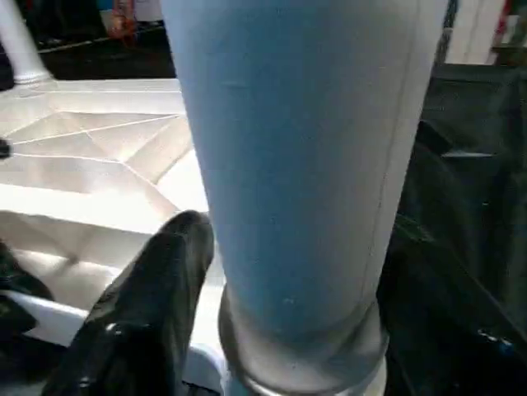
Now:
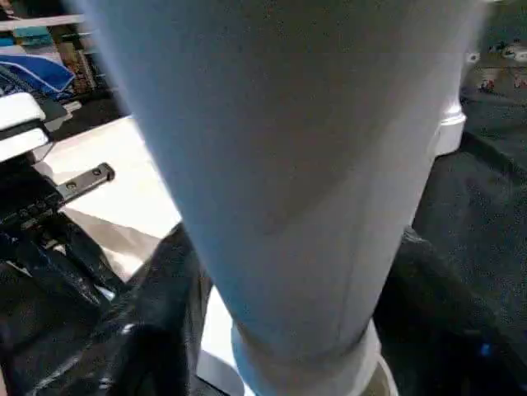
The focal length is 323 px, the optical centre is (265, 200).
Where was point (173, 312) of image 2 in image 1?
on the gripper
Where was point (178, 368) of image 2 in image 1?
on the gripper
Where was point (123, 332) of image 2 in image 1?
on the gripper
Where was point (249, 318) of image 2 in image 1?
on the gripper
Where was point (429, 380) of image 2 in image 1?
on the gripper
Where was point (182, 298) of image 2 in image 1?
on the gripper
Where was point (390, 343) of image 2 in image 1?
on the gripper
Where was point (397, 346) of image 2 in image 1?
on the gripper
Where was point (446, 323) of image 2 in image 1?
on the gripper
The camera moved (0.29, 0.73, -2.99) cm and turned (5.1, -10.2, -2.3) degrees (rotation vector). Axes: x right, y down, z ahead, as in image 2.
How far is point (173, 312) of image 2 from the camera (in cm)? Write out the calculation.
In image 1: it moves with the camera, so can't triangulate
Depth ≈ 6.1 cm
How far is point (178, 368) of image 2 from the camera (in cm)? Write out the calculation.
In image 1: it moves with the camera, so can't triangulate
Depth ≈ 6.2 cm
